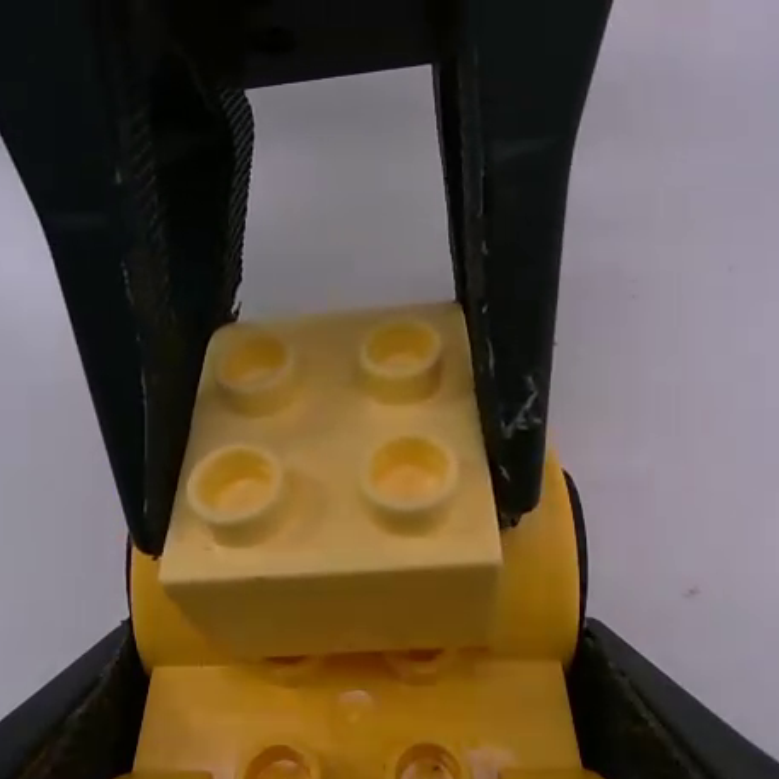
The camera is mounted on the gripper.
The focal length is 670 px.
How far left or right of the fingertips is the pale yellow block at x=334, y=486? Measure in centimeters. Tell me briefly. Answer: I'd say 0.3 centimetres to the left.
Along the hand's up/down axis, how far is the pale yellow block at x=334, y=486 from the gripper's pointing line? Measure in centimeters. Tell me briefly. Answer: Nudge it 3.7 centimetres up.
